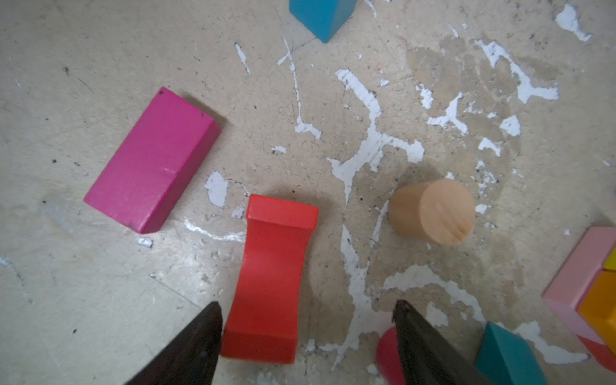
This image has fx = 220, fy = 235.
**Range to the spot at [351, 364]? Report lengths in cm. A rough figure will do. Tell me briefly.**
12 centimeters from the camera.

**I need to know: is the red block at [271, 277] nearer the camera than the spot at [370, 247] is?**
yes

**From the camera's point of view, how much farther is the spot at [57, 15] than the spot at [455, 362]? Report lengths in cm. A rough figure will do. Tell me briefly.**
5 centimeters, approximately.

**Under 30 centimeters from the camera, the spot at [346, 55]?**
yes

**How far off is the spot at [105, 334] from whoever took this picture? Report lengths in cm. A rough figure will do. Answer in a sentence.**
I'd estimate 10 centimeters.

